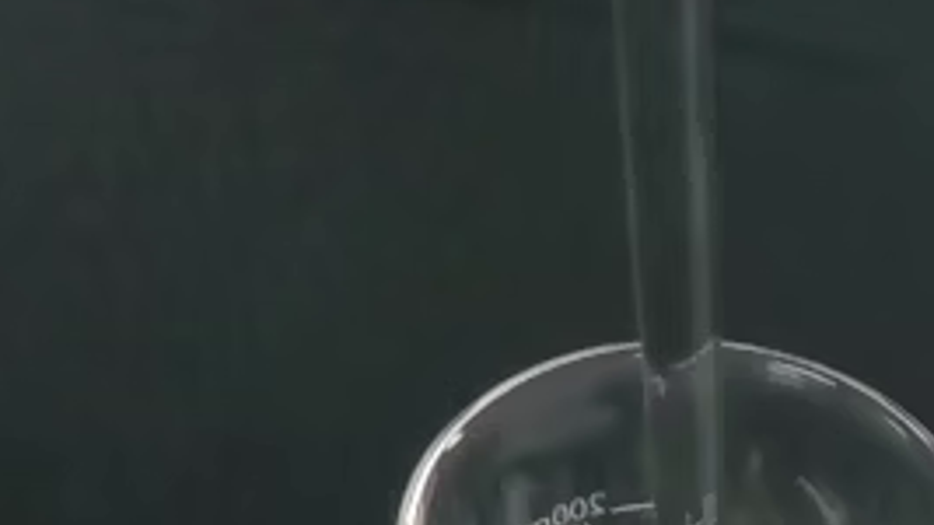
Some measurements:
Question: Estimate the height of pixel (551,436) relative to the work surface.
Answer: 0.093 meters

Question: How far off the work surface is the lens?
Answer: 0.285 meters

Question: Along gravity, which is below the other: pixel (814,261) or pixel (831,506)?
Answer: pixel (814,261)

